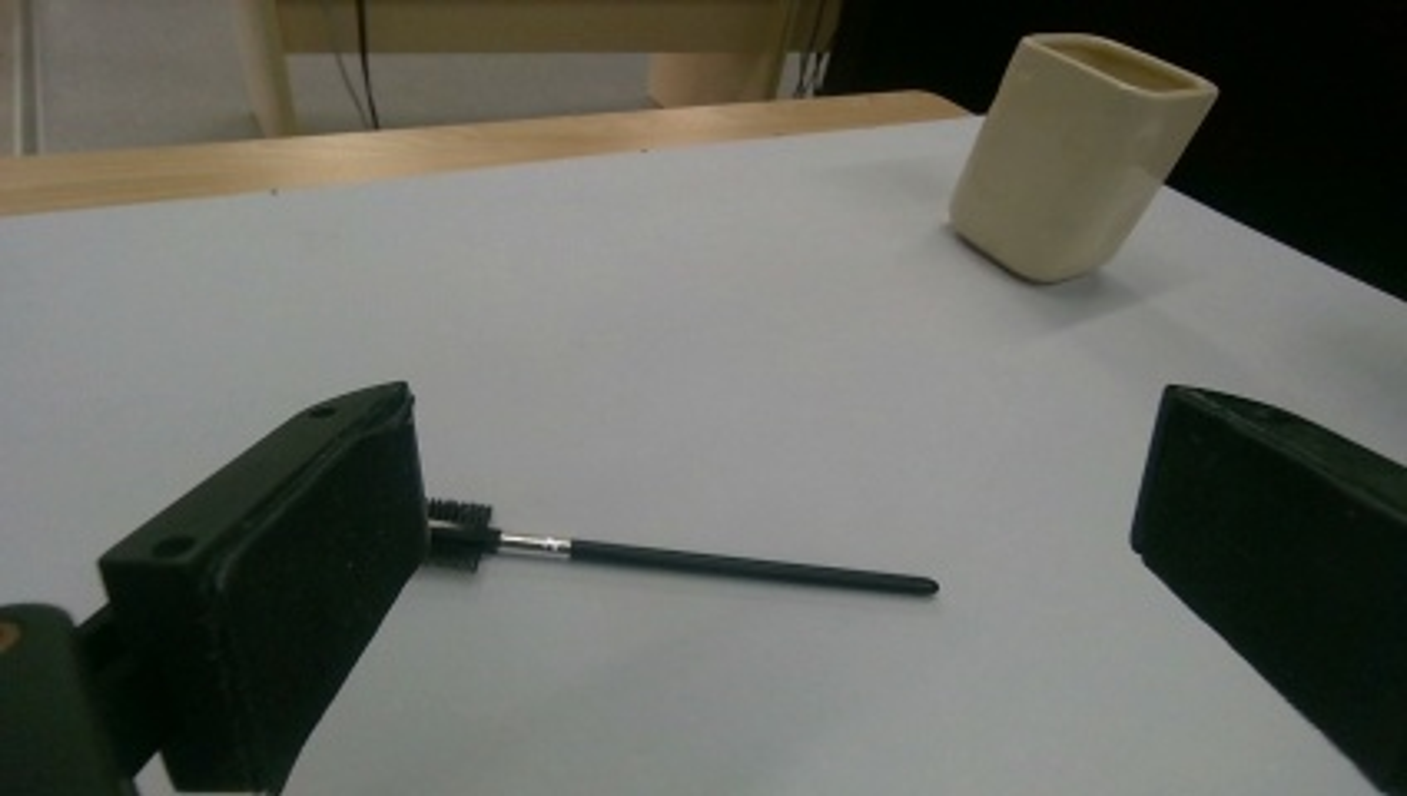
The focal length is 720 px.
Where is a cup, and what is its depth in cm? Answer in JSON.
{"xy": [1096, 114], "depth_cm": 33.9}
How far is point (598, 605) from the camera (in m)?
0.20
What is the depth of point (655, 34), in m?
1.72
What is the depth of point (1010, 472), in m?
0.28
